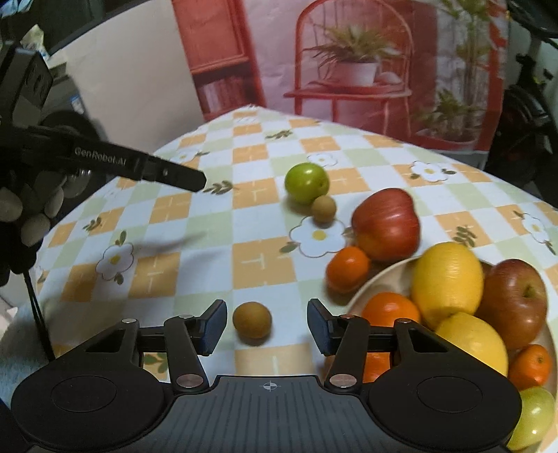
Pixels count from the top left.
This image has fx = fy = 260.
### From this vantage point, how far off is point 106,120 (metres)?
0.99 metres

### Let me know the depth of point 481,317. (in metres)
0.13 metres

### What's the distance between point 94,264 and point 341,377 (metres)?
0.31 metres

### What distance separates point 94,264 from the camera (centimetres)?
27 centimetres

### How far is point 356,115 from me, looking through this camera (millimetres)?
782 millimetres

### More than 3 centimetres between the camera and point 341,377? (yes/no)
yes

